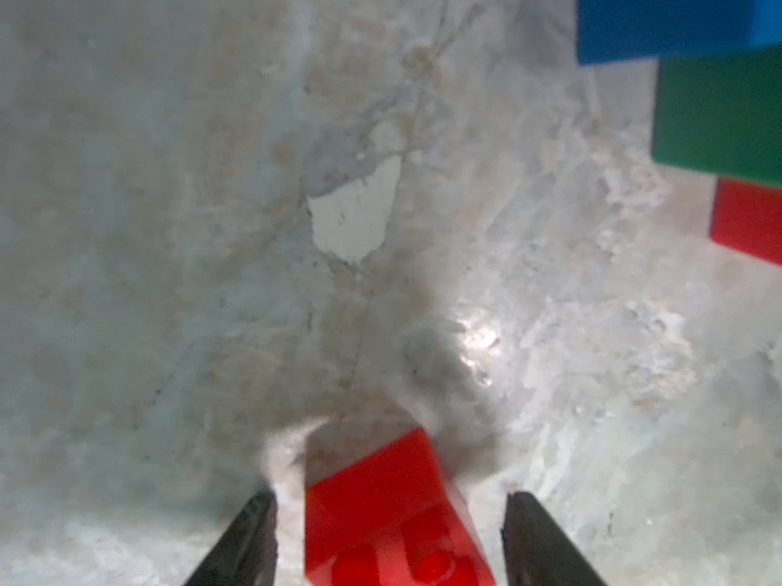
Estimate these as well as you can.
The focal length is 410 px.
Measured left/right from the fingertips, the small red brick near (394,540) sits 0.001 m to the right.
